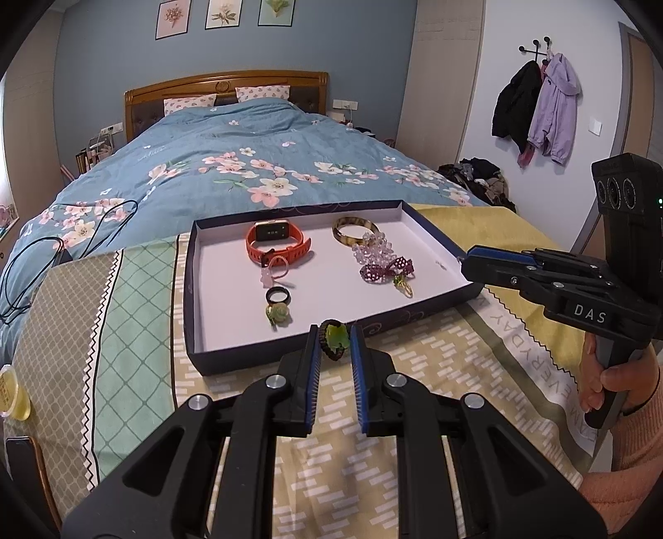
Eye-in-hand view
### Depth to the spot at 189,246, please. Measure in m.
The camera is 0.233 m from the spot at 189,246.

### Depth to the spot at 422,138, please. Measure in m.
The camera is 2.120 m from the spot at 422,138.

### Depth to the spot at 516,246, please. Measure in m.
The camera is 0.372 m from the spot at 516,246.

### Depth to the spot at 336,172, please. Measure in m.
The camera is 0.830 m from the spot at 336,172.

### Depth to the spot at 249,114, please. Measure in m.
The camera is 1.483 m from the spot at 249,114.

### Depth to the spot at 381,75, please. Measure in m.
The camera is 1.966 m from the spot at 381,75.

